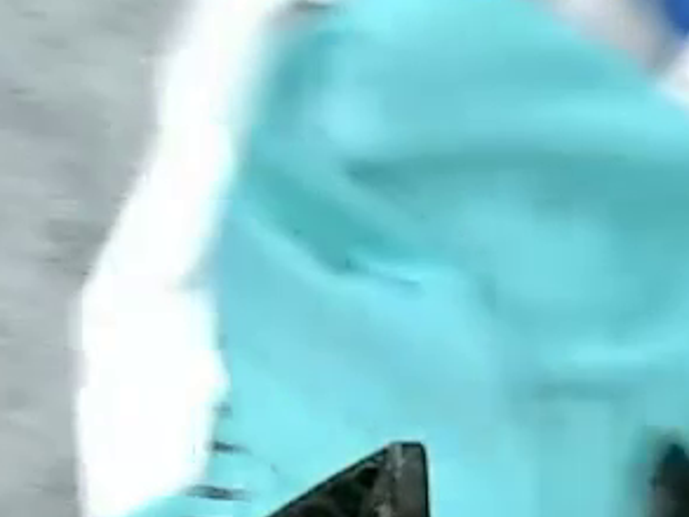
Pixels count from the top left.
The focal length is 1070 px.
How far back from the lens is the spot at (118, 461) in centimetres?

23.0 cm

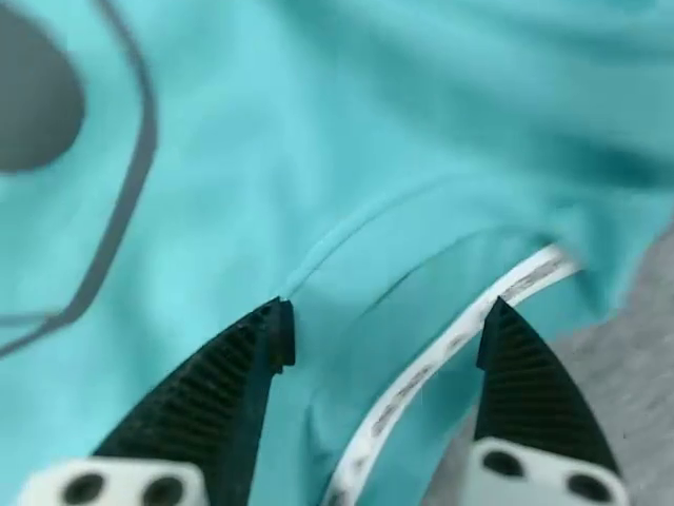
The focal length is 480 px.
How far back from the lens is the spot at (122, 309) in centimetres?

12.8 cm

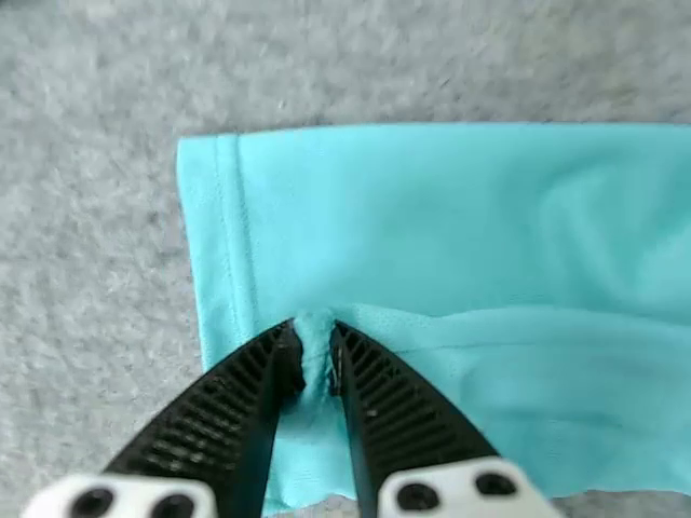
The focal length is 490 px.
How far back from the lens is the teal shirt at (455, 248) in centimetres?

15.9 cm

